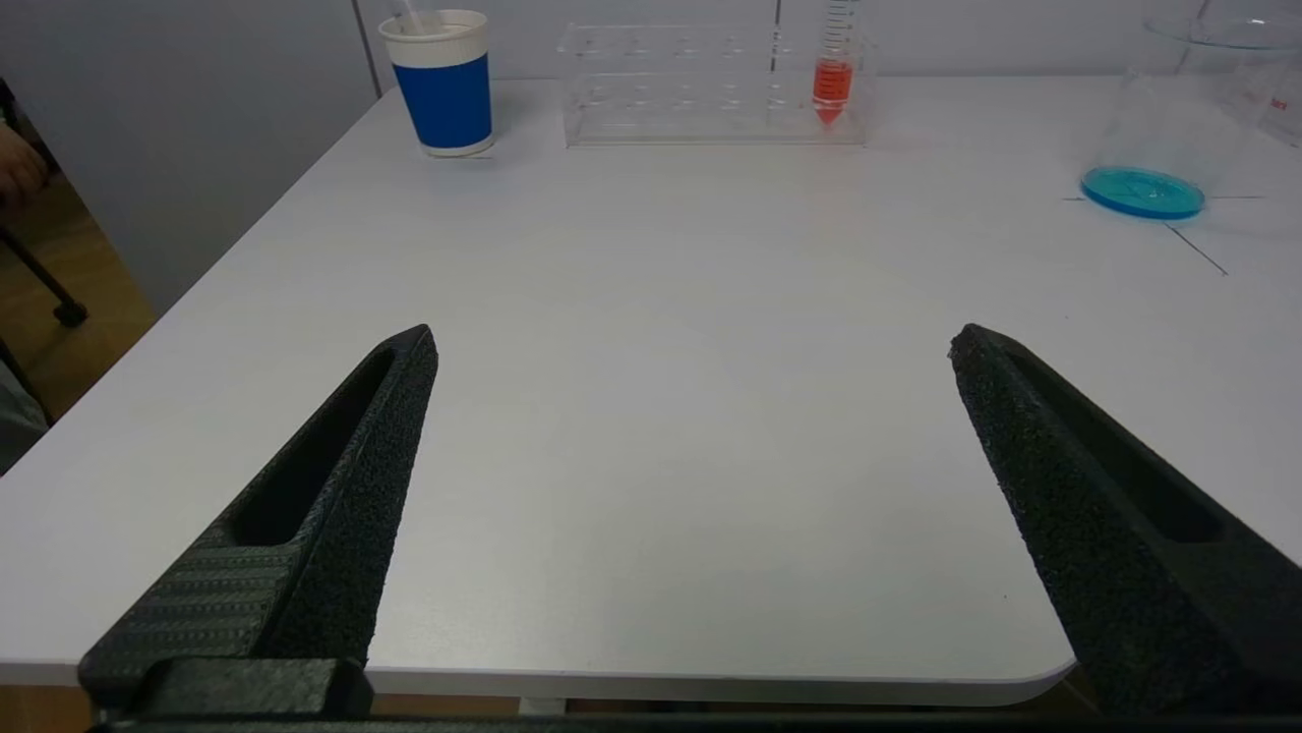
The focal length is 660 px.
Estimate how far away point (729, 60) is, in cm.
56.2
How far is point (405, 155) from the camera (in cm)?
52.3
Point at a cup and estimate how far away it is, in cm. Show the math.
Pixel: (440, 57)
Edges: (400, 85), (488, 80)
Size in pixels = √((488 - 400)² + (85 - 80)²) = 88 px
Real size ≈ 6.5 cm
Depth = focal length × real size / size in pixels = 660 × 6.5 / 88 = 48.8 cm
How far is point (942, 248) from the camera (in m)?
0.393
